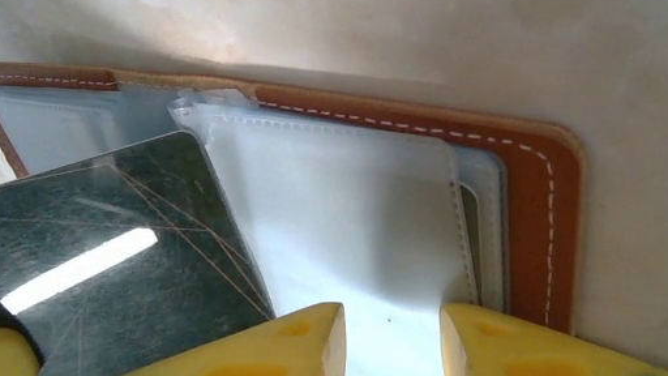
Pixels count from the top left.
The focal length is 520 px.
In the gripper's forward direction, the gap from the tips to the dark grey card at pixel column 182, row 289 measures 18 mm.
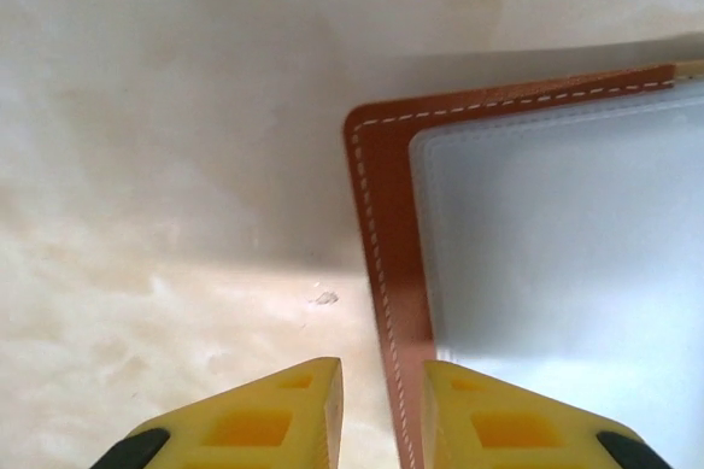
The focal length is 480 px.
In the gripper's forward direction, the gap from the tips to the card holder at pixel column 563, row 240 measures 18 mm.
